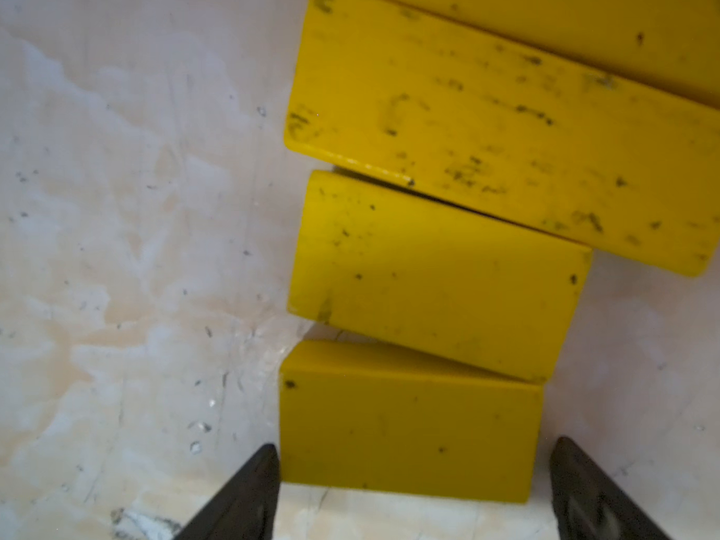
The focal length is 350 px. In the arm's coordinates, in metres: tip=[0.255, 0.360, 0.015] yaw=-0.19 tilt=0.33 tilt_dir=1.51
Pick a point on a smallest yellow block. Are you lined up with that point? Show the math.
Smallest yellow block: pixel (409, 426)
Going straight down, the gripper lands at: (410, 469)
Gap right in the picture ≈ 0.001 m
Gap up in the picture ≈ 0.018 m
Picture right, in the arm's axes = (cos(yaw), sin(yaw)) = (cos(-0.19), sin(-0.19)) = (0.982, -0.189)
Picture up, in the arm's axes = (-sin(yaw), cos(yaw)) = (0.189, 0.982)
Move = gap right × picture right + gap up × picture up = 0.001 × (0.982, -0.189) + 0.018 × (0.189, 0.982) = (0.004, 0.017) m
New position = tip + move = (0.255, 0.360) + (0.004, 0.017) = (0.259, 0.377) m
Distance to move = √(0.004² + 0.017²) = 0.017 m
Lined up (within 0.02 m)? 0.017 < 0.02, so yes
